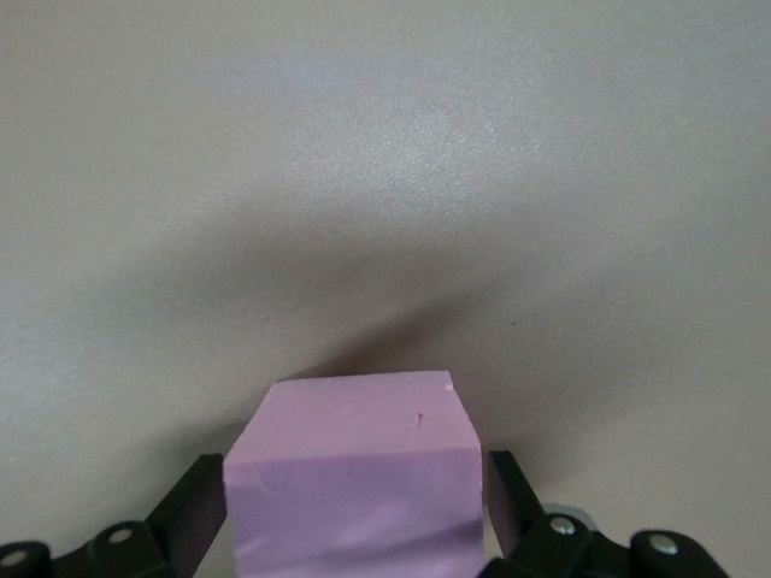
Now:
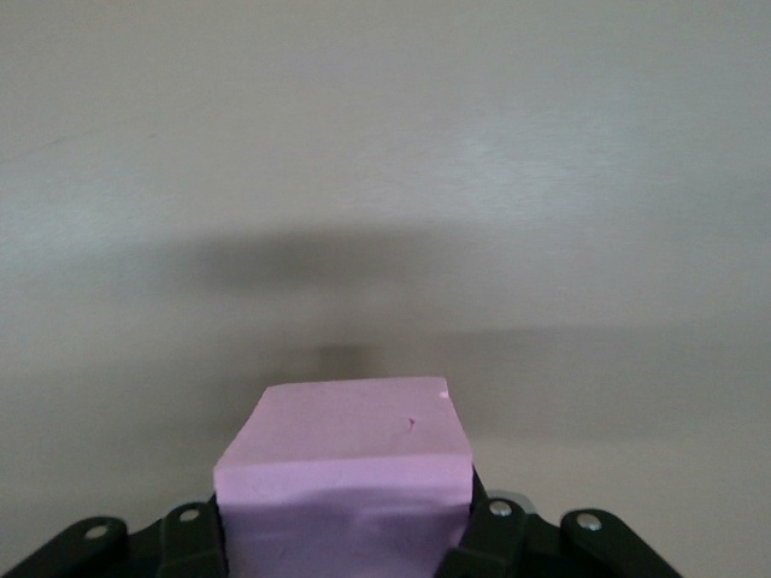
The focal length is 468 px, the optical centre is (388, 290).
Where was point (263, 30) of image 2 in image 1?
out of view
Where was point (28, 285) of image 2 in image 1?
out of view
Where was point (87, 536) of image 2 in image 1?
on the gripper
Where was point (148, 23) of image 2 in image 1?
out of view
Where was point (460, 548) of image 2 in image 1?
on the gripper
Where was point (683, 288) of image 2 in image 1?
[168, 407]
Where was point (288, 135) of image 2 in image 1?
out of view
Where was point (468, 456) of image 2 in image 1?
moved
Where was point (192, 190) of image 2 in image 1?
out of view
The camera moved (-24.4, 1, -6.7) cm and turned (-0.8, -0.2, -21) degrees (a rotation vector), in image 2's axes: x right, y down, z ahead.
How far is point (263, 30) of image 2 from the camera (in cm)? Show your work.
Match in image 1: out of view, so can't triangulate
Estimated depth ≈ 22.9 cm
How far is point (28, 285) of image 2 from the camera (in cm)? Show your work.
Match in image 1: out of view, so can't triangulate
Estimated depth ≈ 25.6 cm
